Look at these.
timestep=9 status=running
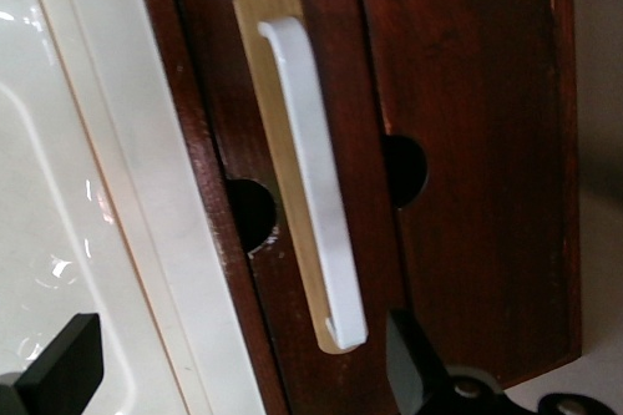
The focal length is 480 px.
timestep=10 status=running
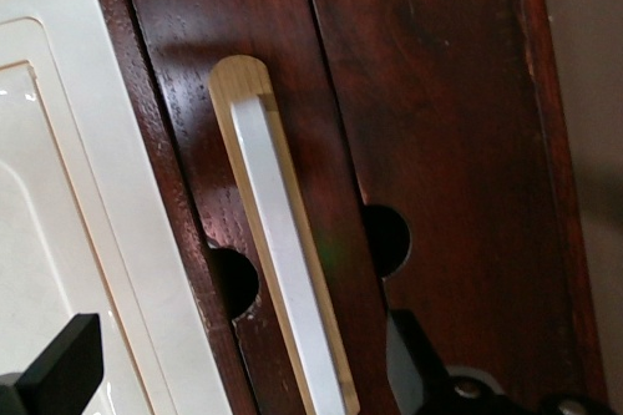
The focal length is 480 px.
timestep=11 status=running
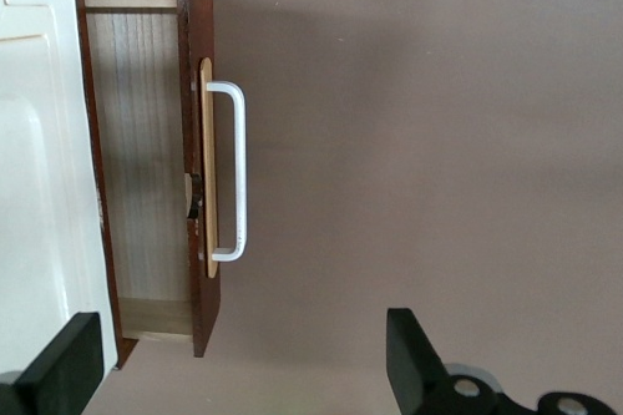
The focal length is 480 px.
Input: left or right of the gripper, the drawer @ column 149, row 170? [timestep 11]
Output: left
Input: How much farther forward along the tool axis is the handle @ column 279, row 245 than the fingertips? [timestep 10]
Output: 4.8 cm
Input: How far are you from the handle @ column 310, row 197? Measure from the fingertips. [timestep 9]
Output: 5.9 cm
